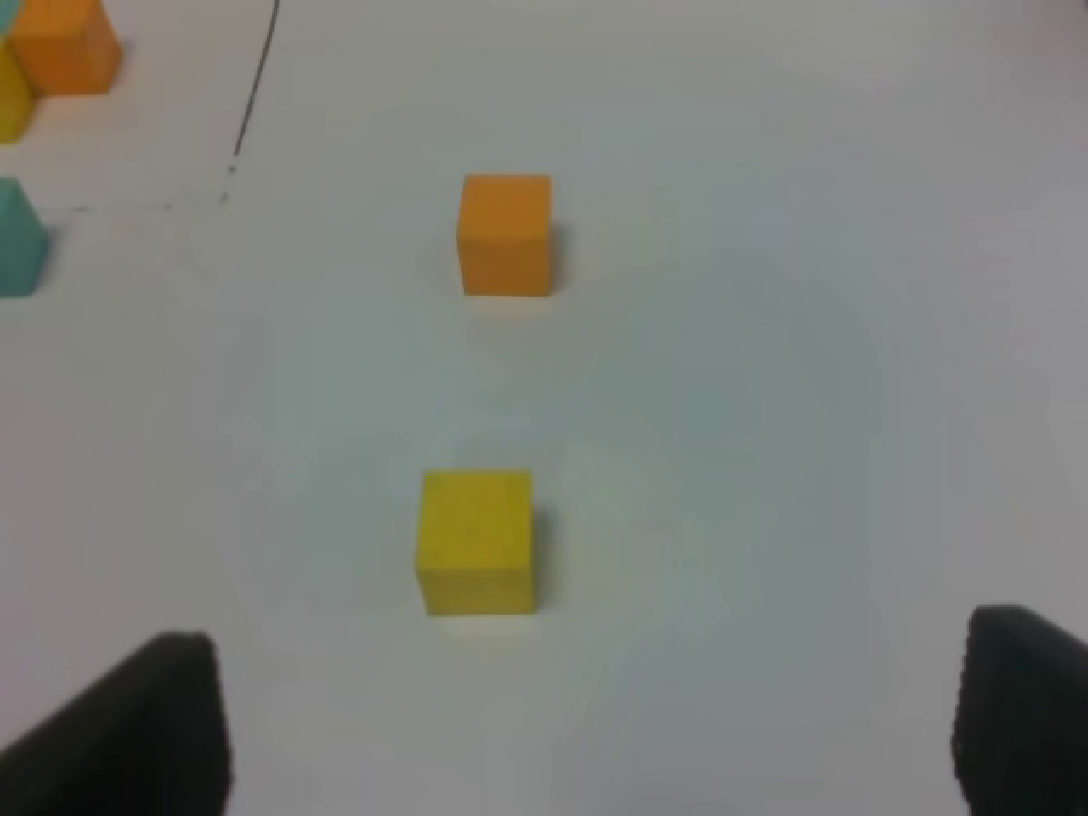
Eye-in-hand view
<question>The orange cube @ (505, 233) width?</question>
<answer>Roughly 0.040 m</answer>
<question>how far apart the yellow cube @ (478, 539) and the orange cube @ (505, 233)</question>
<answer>Roughly 0.144 m</answer>
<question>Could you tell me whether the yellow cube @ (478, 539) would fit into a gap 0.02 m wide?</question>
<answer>Nope</answer>
